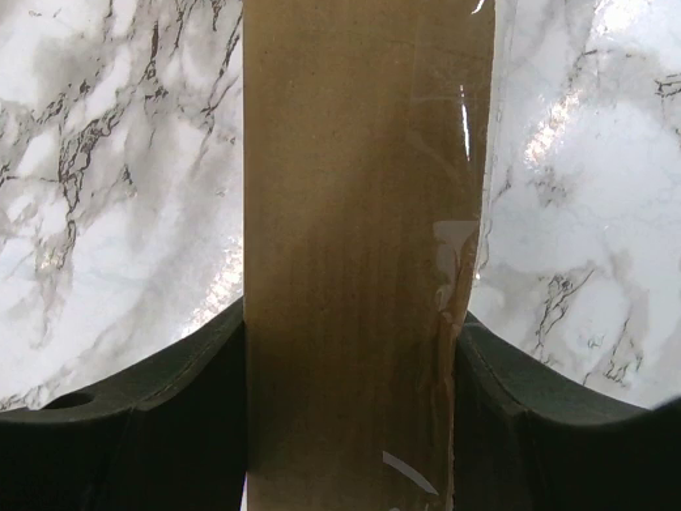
Need depth of point [98, 363] from the camera. [centimeters] Answer in JSON.
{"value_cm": 22.2}
What's the z-distance of point [139, 418] from the camera? [centimeters] Answer in JSON.
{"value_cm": 6.5}
Camera-to-point [447, 188] range? [centimeters] Answer in JSON.
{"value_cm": 10.4}
Given 10 cm, is point [12, 305] nearer the camera than that? Answer in JSON.
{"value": false}
What is the distance between point [433, 313] and point [12, 305], measured point to point? [centimeters] Answer in JSON.
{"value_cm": 18.9}
What's the camera depth reading for point [267, 85]? [centimeters] Answer in JSON.
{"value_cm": 10.7}
how far apart point [267, 85] and point [139, 418]
[centimeters] Answer in JSON.
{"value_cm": 7.0}
Report the depth value at point [433, 313]. [centimeters] Answer in JSON.
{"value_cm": 11.0}
